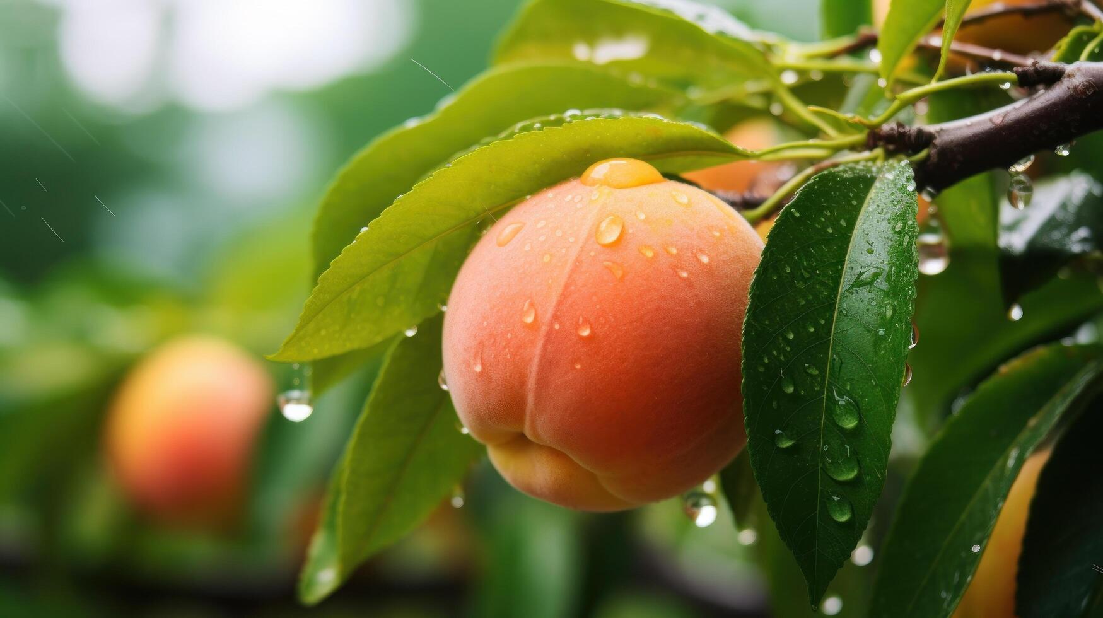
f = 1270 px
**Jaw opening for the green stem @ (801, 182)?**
3 millimetres

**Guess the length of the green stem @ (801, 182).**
32 millimetres

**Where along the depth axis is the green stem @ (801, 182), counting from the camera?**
268 millimetres

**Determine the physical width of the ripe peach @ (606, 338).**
65 millimetres

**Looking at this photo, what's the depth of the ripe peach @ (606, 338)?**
229 millimetres

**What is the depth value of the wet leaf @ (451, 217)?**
254 millimetres

